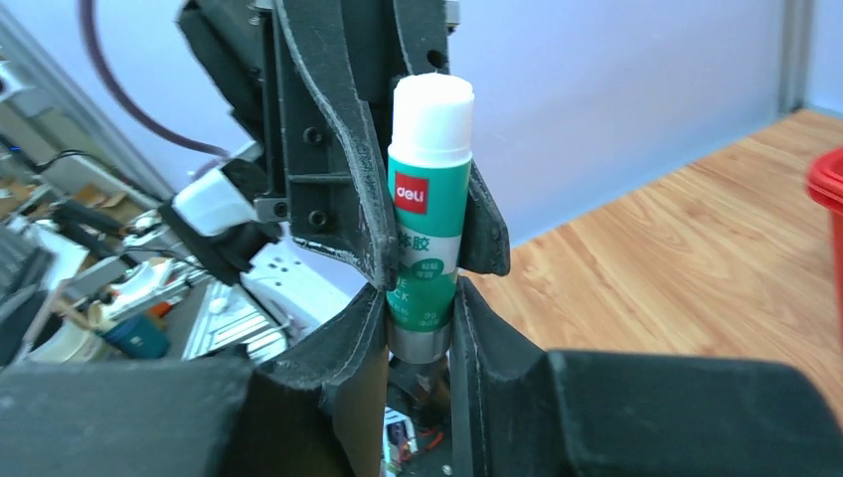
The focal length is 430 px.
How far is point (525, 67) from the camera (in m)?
0.66
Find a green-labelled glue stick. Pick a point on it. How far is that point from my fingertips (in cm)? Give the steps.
Where the fingertips would meet: pixel (400, 287), depth ≈ 14.9 cm
Green-labelled glue stick: pixel (428, 173), depth ≈ 9.5 cm
Ahead = object depth − fingertip depth = 9.5 − 14.9 = -5.4 cm
Right of the fingertips ≈ 0.9 cm
Down from the fingertips ≈ -3.2 cm
Total distance = √(ahead² + right² + down²) = √((-5.4)² + 0.9² + (-3.2)²) = 6.3 cm
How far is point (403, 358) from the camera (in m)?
0.12
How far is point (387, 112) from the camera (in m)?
0.16
